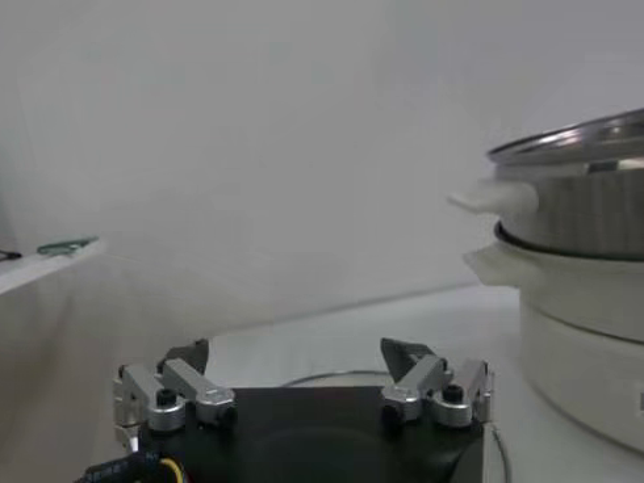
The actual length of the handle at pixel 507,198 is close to 7.0 centimetres.
